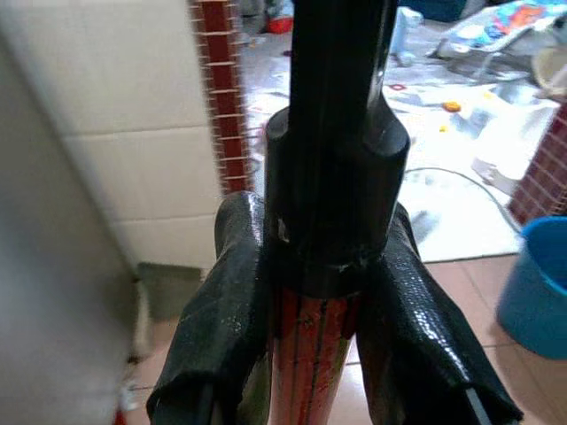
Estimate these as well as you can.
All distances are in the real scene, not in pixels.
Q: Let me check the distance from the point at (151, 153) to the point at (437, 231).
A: ~90.2 centimetres
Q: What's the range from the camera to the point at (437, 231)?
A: ~118.7 centimetres
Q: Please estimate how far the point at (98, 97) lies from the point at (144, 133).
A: ~10.3 centimetres
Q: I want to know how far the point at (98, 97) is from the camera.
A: ~68.9 centimetres
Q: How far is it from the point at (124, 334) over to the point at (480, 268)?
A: ~98.0 centimetres
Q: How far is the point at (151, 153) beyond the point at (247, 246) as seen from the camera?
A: ~70.3 centimetres
